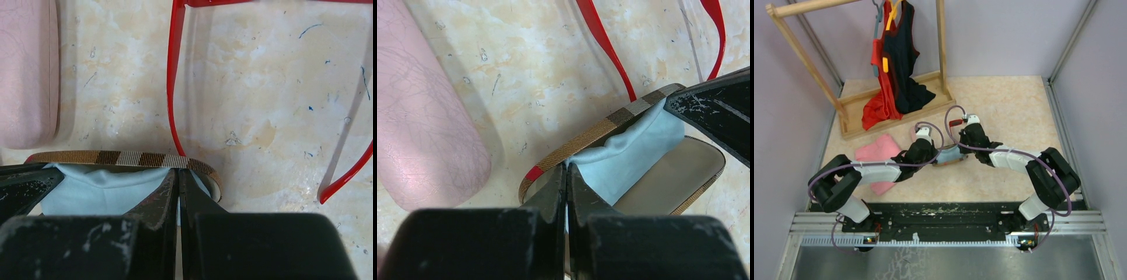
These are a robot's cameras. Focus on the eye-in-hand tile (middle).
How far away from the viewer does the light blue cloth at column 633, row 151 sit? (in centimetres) 17.5 centimetres.
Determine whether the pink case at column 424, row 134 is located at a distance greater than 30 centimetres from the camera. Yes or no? No.
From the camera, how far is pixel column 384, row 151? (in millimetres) 126 millimetres.
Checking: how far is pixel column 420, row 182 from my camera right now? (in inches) 5.2 inches.
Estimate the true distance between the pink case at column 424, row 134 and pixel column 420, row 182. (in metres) 0.028 metres.
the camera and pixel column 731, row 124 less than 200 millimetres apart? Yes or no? Yes.
